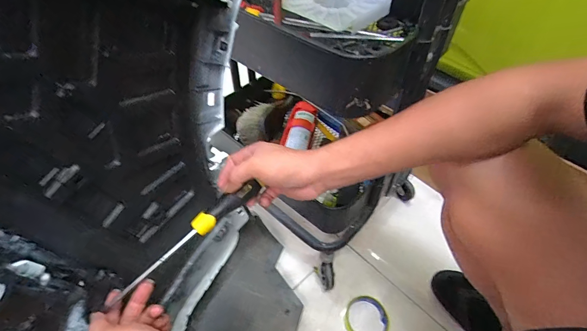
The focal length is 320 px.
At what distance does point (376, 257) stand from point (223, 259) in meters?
0.358

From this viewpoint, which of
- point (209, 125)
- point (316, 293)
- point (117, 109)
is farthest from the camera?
point (316, 293)

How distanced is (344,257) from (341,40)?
46.4 cm

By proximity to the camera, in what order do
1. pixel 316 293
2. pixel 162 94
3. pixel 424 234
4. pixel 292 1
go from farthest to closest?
1. pixel 424 234
2. pixel 316 293
3. pixel 292 1
4. pixel 162 94

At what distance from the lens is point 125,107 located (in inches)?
13.88

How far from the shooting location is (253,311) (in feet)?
1.970

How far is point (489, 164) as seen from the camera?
13.80 inches

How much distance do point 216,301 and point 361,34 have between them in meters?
0.546

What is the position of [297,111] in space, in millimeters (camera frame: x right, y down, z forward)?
(10, -127, 757)

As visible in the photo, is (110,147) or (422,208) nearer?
(110,147)

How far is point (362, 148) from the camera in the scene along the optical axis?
1.185 ft

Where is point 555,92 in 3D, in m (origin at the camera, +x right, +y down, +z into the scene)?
(0.243, -0.067, 0.297)

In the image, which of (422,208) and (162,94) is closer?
(162,94)

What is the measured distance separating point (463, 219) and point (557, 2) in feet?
2.640

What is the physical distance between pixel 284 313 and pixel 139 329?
32.0 cm

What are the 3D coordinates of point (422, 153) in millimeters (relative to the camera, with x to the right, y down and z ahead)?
(140, -13, 348)

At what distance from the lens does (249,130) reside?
2.469ft

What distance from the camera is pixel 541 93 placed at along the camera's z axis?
304mm

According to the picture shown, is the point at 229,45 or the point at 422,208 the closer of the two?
the point at 229,45

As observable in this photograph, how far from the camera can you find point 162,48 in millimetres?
356

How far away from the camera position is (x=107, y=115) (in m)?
0.336

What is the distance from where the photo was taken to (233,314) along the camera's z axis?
1.953ft

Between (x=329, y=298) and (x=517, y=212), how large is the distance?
42.4 centimetres
